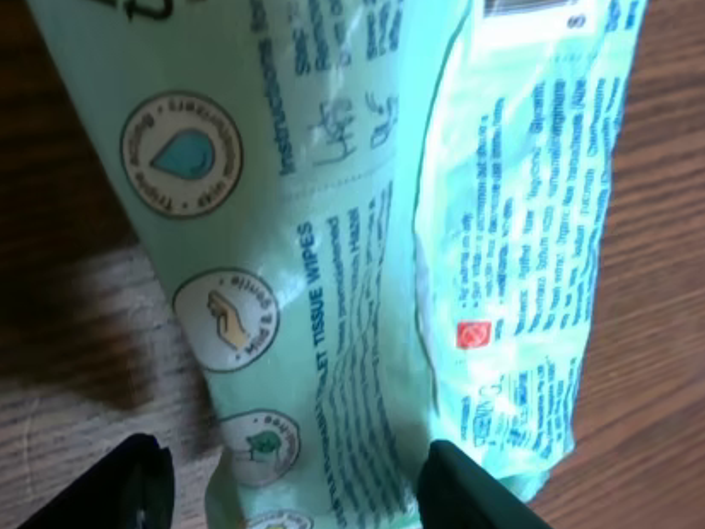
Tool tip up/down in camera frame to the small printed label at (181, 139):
up
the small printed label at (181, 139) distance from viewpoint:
0.058 m
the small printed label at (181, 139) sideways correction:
left: 0.011 m
